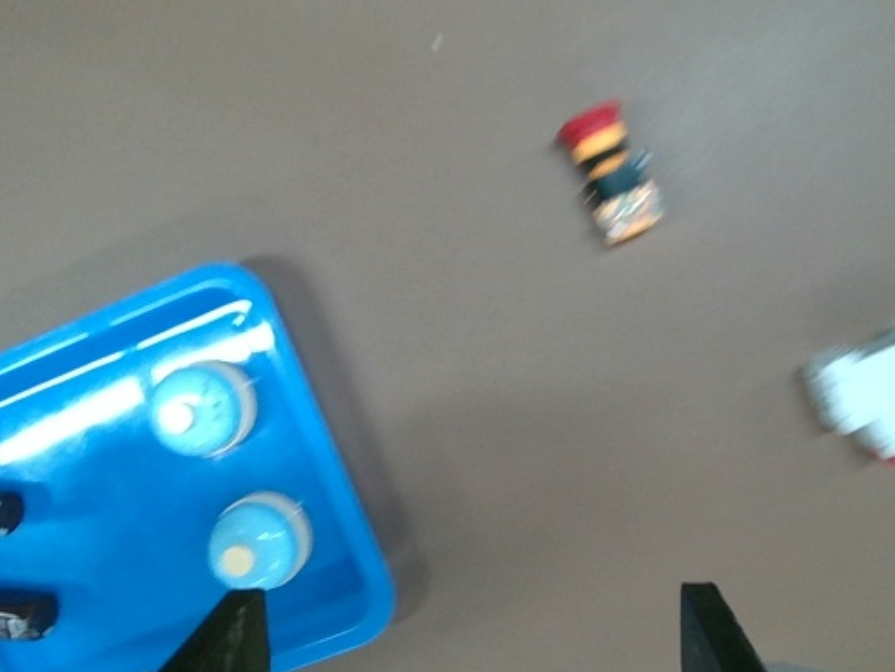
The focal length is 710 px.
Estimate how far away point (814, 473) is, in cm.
44.9
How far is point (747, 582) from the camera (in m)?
0.460
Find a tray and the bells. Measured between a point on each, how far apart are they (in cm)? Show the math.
Tray: pixel (325, 451), depth ≈ 43.7 cm
Bells: pixel (204, 407), depth ≈ 43.3 cm
Difference in the image plane ≈ 7.9 cm
Depth difference = 43.7 - 43.3 = 0.4 cm
Straight-line distance = sqrt(difference in the image plane^2 + depth difference^2) = sqrt(7.9^2 + 0.4^2) = 7.9 cm
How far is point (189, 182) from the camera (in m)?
0.460
